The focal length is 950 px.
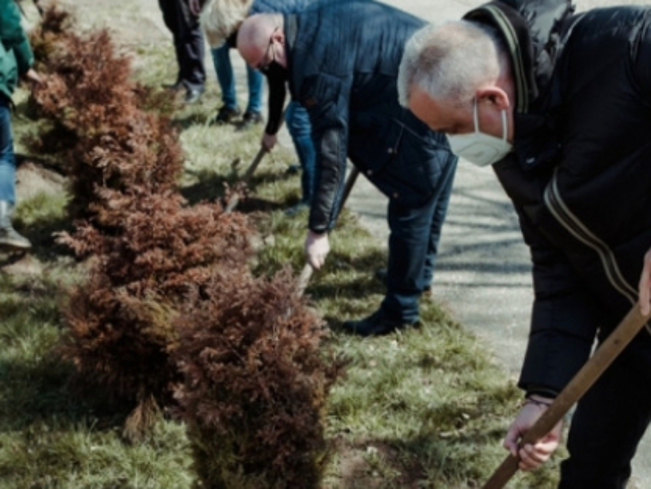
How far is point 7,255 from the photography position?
571 centimetres

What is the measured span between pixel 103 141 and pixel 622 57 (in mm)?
3468

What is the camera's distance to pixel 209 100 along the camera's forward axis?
8211 millimetres

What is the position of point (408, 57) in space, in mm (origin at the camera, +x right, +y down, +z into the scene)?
(199, -454, 2349)

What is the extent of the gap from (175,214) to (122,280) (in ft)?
1.18

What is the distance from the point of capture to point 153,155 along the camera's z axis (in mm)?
4511

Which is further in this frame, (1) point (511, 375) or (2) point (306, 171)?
(2) point (306, 171)

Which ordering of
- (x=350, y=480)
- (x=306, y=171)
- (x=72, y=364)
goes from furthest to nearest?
(x=306, y=171) > (x=72, y=364) > (x=350, y=480)

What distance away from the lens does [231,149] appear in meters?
7.17

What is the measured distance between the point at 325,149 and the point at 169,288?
35.0 inches

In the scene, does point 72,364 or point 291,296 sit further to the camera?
point 72,364

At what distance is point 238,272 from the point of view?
3.24m

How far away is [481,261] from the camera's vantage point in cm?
560

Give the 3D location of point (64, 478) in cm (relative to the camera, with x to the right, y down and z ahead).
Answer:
(-105, 94, 373)

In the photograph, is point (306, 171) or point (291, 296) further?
point (306, 171)

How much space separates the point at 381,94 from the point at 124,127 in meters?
1.69

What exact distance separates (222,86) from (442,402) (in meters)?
4.23

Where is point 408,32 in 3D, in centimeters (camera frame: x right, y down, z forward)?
(37, -95, 435)

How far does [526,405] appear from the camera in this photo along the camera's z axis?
2672 millimetres

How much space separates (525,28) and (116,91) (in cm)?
384

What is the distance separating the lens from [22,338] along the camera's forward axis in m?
4.76

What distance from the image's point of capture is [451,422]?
403 cm

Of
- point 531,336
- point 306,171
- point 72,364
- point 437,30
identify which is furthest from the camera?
point 306,171
